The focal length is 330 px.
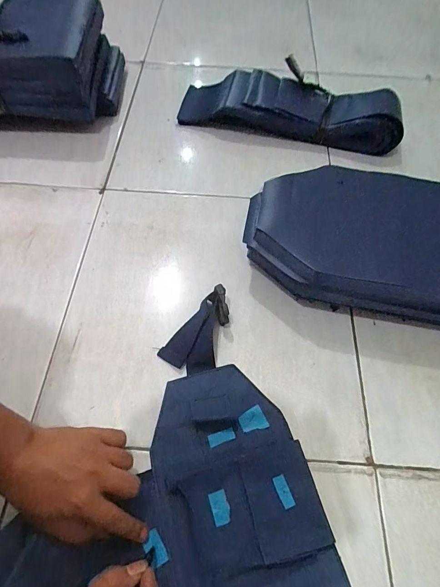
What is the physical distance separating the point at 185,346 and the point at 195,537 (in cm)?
20.5

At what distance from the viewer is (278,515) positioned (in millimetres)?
349

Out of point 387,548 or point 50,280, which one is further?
point 50,280

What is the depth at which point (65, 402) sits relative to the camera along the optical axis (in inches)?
15.86

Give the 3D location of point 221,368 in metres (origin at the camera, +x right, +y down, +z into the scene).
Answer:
(0.002, 0.096, 0.425)

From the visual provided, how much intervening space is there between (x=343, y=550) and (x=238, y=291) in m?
0.315

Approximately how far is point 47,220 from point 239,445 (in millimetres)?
445

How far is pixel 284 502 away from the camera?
0.355 meters

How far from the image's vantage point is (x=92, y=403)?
0.405m

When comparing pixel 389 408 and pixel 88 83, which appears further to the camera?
pixel 88 83

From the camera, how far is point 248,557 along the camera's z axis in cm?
33.2

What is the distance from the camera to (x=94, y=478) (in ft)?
1.029

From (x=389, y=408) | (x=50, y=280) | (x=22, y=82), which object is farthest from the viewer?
(x=22, y=82)

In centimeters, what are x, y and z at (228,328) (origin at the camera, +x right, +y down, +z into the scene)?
(1.2, 4.7, 45.2)

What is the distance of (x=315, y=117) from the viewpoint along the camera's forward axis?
2.021 ft

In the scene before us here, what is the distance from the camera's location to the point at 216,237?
0.530 m

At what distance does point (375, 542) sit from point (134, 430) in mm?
280

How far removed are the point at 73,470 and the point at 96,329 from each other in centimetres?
18.6

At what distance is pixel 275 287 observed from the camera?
490 millimetres

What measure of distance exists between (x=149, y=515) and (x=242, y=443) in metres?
0.120

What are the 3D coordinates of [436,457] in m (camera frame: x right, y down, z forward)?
(0.248, 0.187, 0.382)

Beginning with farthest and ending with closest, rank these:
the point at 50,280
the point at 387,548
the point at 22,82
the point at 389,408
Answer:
the point at 22,82, the point at 50,280, the point at 389,408, the point at 387,548

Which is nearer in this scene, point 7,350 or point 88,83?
point 7,350
